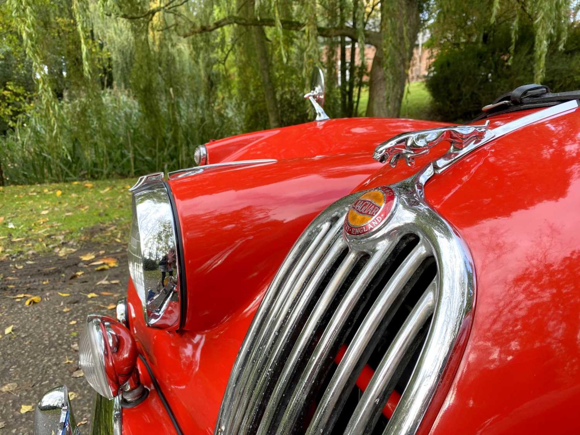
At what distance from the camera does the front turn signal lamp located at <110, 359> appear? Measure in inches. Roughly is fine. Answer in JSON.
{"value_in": 27}
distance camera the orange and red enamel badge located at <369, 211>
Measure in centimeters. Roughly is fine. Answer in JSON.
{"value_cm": 55}
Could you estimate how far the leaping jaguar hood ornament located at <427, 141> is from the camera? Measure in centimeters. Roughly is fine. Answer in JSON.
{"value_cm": 55}
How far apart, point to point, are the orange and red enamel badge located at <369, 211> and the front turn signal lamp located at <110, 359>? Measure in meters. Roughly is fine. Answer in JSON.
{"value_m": 0.36}
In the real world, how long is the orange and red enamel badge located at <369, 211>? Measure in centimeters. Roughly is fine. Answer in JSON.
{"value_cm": 6}
